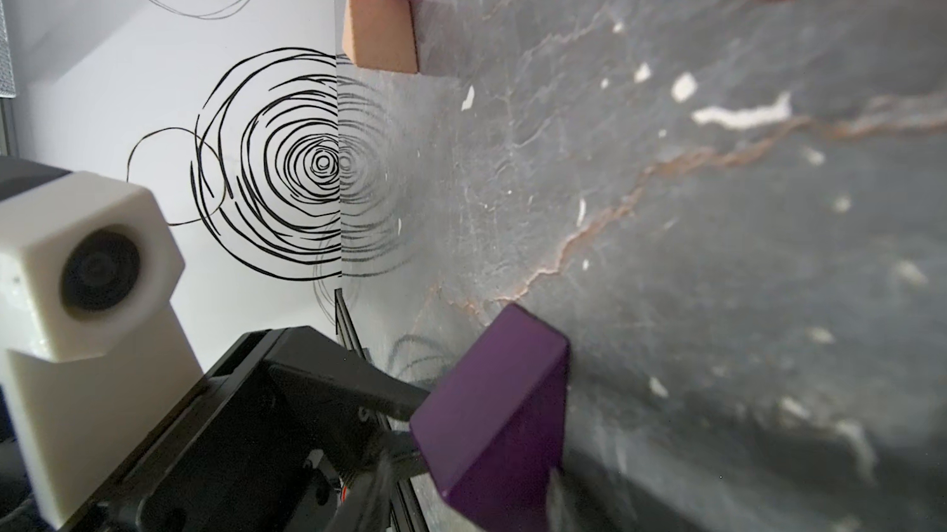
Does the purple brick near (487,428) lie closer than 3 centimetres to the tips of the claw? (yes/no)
Yes.
